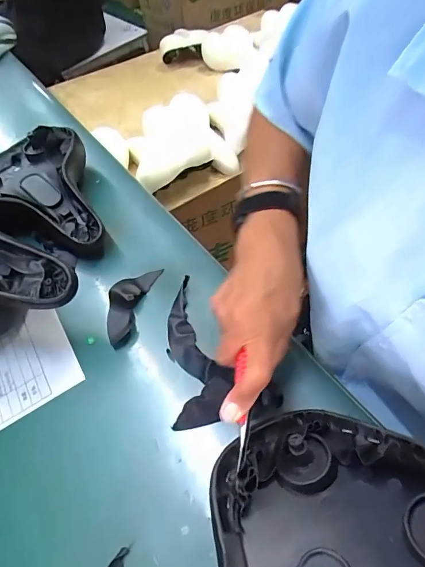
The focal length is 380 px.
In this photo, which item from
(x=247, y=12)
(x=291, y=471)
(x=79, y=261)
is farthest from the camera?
(x=247, y=12)

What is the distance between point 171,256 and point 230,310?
0.192 m

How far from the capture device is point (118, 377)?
399mm

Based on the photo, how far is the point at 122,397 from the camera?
1.286 feet

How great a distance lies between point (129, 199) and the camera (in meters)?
0.550

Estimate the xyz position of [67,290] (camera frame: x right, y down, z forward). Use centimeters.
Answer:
(-13.3, 0.6, 34.7)

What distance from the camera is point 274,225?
0.329 m

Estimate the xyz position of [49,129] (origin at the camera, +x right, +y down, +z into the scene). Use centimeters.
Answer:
(-22.9, -21.7, 53.3)

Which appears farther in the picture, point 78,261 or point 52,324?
point 78,261

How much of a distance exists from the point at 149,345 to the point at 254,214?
187 mm

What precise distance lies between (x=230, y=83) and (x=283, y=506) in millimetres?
946

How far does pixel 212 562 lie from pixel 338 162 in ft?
1.016

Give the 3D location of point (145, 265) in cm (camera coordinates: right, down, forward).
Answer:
(-8.3, -2.2, 46.7)

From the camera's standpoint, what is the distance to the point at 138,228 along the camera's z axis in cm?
50.9

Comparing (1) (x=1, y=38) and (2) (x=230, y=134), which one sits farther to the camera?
(1) (x=1, y=38)

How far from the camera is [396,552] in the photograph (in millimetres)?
213

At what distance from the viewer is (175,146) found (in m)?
0.844

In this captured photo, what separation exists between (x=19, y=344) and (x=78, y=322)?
0.070m

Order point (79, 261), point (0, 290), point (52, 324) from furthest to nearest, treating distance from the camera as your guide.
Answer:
point (79, 261), point (52, 324), point (0, 290)

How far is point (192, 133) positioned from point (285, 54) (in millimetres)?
558

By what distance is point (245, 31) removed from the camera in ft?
3.915

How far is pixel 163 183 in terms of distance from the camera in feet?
2.316

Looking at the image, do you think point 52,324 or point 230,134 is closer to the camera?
point 52,324
